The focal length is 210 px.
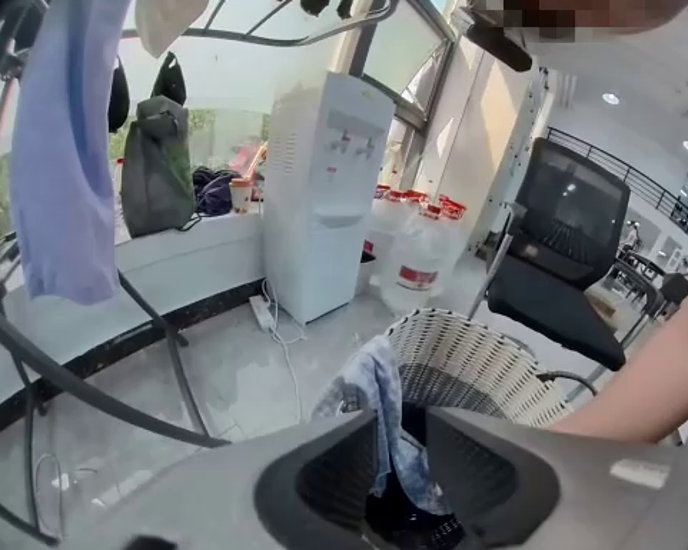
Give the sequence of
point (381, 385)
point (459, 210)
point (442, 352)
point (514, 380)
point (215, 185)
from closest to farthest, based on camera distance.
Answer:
point (381, 385), point (514, 380), point (442, 352), point (215, 185), point (459, 210)

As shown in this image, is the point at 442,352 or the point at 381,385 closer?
the point at 381,385

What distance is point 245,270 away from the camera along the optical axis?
0.884 m

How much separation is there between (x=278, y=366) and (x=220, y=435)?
275 millimetres

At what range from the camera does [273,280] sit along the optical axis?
0.902 m

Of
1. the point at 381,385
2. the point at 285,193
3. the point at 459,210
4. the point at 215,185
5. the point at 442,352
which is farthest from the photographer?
the point at 459,210

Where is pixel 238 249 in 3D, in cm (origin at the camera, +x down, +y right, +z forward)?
(-10.3, -40.4, 82.5)

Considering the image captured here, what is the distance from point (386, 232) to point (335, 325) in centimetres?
51.0

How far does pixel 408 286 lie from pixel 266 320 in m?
0.612

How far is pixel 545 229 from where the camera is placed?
0.601 m

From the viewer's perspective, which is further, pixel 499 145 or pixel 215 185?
pixel 499 145

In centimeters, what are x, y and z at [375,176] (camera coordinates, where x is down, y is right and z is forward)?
(-35.4, 10.1, 74.6)

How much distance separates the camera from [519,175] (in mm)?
1739

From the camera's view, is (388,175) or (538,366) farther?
(388,175)

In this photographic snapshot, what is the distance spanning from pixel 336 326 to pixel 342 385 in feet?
2.184

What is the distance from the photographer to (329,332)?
849 millimetres

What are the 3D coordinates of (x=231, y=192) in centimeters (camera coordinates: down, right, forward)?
(-30.4, -41.5, 76.7)

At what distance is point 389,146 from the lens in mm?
1728

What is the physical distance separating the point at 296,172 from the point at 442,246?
634 millimetres

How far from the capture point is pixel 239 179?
77.2 centimetres

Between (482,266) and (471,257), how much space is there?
0.470 ft

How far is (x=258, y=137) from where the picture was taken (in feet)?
3.668

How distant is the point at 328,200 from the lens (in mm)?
676
